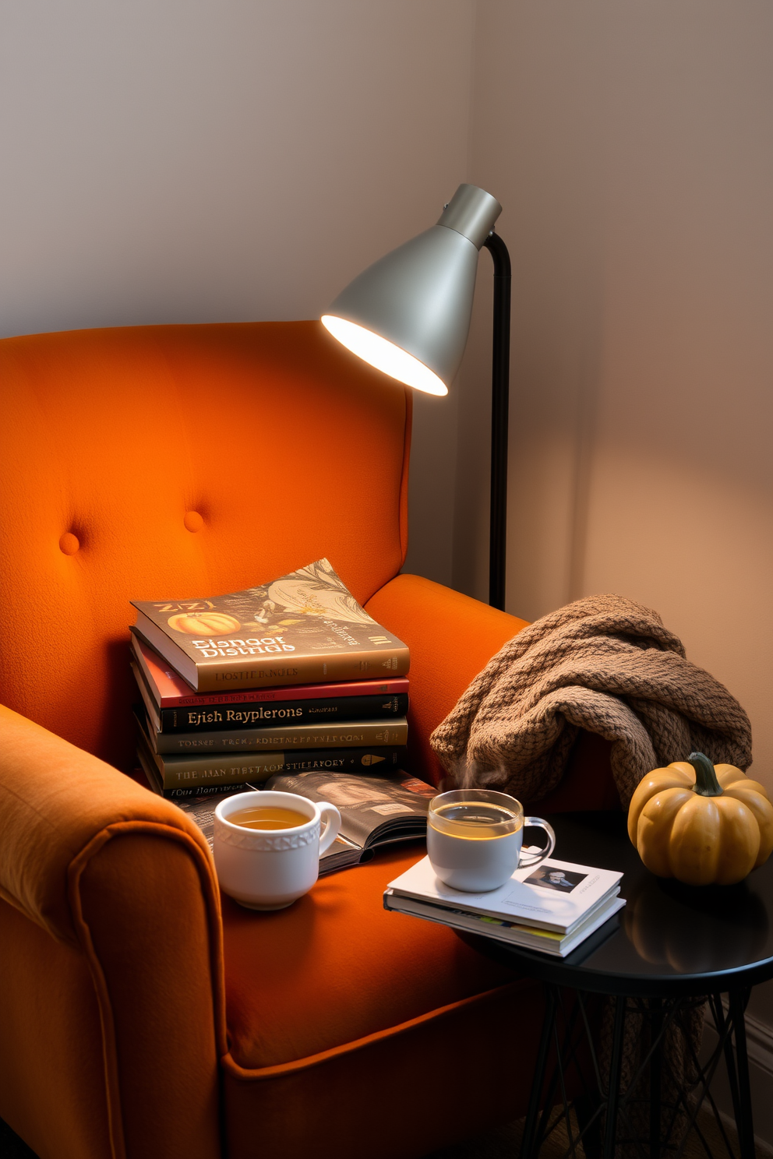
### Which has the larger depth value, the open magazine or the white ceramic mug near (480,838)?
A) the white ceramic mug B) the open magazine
B

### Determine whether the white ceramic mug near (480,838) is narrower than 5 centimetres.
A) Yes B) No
B

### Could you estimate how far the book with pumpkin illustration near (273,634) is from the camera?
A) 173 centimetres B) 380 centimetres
A

